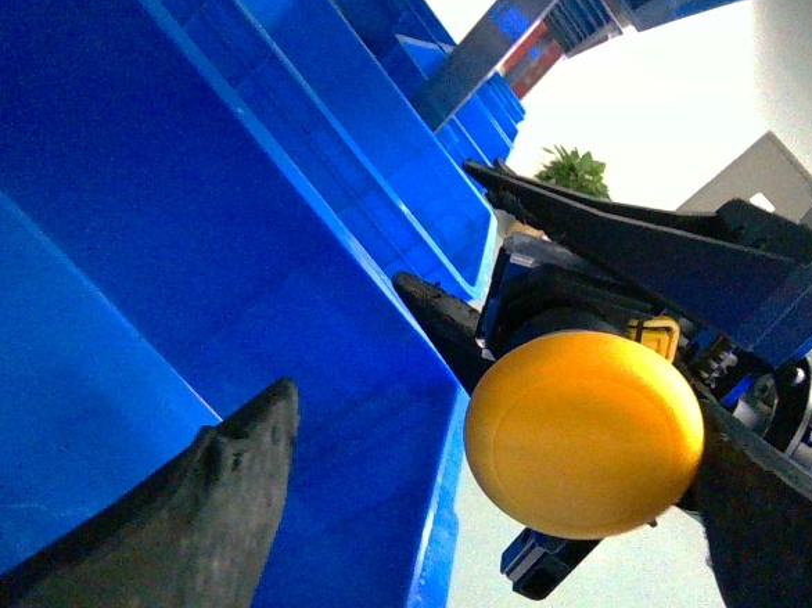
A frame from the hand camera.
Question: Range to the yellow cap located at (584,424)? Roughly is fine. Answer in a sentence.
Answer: The yellow cap located at (584,424) has a depth from the camera of 0.10 m.

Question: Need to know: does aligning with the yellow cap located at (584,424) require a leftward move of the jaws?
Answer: No.

